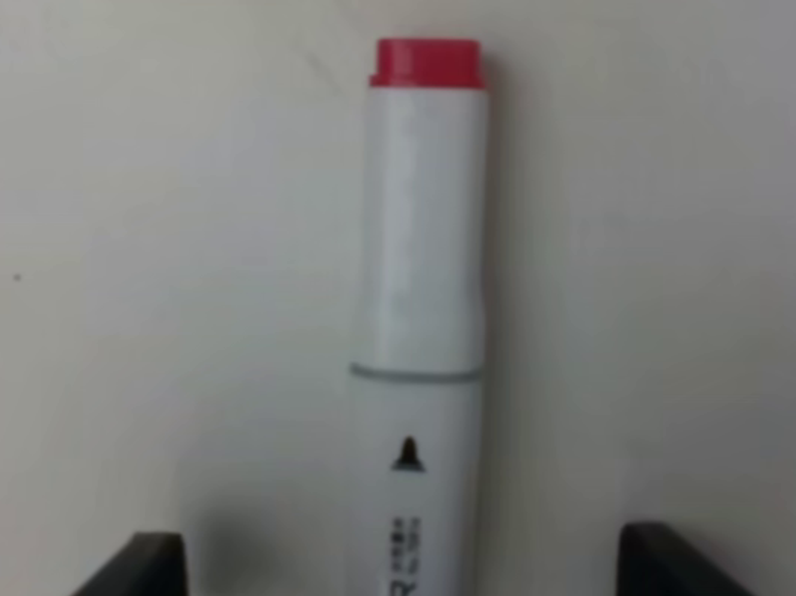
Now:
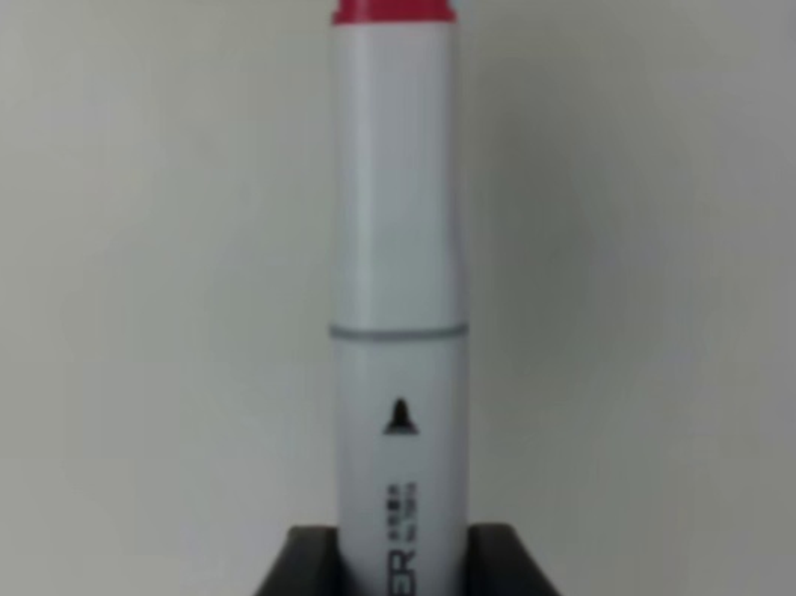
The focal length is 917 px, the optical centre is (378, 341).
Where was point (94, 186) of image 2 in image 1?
[215, 113]
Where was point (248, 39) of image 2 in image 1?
out of view
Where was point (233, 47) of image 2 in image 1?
out of view
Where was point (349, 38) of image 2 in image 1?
moved
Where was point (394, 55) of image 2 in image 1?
moved
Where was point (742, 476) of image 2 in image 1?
out of view
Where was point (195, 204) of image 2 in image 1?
[345, 125]
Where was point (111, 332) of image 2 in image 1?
[246, 310]
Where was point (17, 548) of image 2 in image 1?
out of view
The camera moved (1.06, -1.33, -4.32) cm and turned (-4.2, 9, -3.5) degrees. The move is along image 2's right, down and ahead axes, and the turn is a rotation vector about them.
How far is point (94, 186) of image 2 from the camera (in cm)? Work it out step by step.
Same point in image 1: (215, 113)
Lens distortion: small
Without the rotation = (215, 113) rotated by (4.2, -9, 3.5) degrees = (73, 14)
Parallax in y = 14 − 186 = -172 px
Pixels from centre = 14 − 341 = -327 px
Depth = (focal length × move down − pixels from centre × move ahead) ÷ parallax = (917 × (-1.33) − (-327) × (-4.32)) ÷ (-172) = (-1219.61 − 1412.64) ÷ (-172) = -2632.25 ÷ (-172) = 15.3 cm
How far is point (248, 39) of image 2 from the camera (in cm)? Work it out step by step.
Same point in image 1: out of view, so can't triangulate
Depth ≈ 14.7 cm
